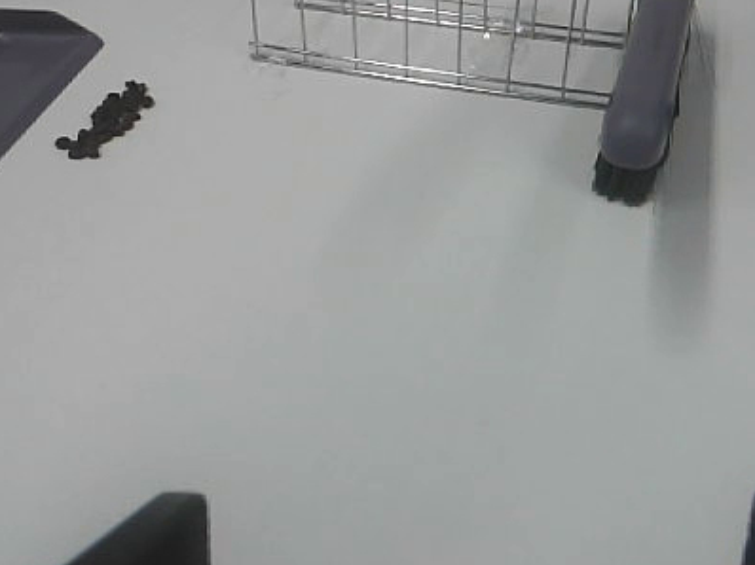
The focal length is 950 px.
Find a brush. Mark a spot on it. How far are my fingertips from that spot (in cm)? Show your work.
Where the fingertips would meet: pixel (476, 556), depth ≈ 12.0 cm
Brush: pixel (649, 48), depth ≈ 51.8 cm
Forward = object depth - fingertip depth = 51.8 - 12.0 = 39.8 cm
Right of the fingertips ≈ 9.5 cm
Down from the fingertips ≈ -17.4 cm
Total distance = √(forward² + right² + down²) = √(39.8² + 9.5² + (-17.4)²) = 44.5 cm
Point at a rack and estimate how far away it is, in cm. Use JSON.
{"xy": [439, 2], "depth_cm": 72.3}
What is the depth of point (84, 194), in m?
0.549
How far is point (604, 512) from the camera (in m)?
0.411
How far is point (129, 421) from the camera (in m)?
0.438
